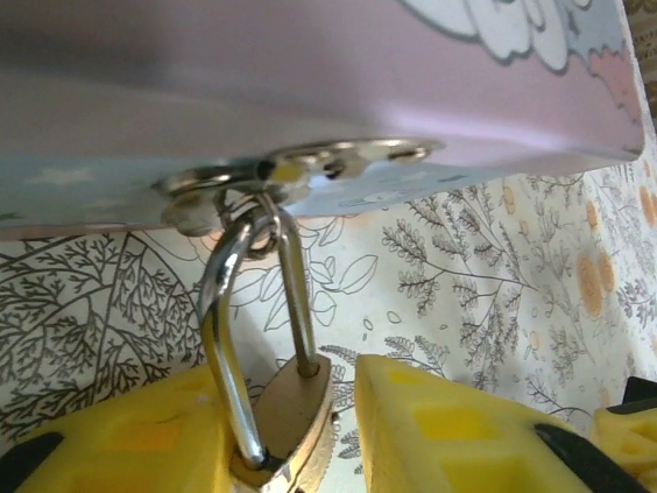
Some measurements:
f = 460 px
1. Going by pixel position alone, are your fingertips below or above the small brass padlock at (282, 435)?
The fingertips appear above the small brass padlock at (282, 435) in the photo.
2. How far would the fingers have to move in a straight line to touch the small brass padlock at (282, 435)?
It's 0.5 in.
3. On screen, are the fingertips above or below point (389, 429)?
The fingertips appear above point (389, 429) in the picture.
